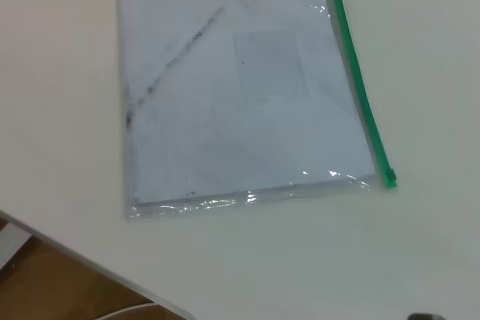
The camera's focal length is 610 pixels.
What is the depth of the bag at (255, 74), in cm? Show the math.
True span: about 21.9 cm
Opposite edges: (122, 93), (342, 62)
Span in pixels = sqrt((342 - 122)^2 + (93 - 62)^2) = 222 px
Depth = focal length * true span / span in pixels = 610 * 21.9 / 222 = 60.2 cm
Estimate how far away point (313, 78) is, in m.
0.609
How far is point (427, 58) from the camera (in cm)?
63.8
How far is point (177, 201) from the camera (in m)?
0.523
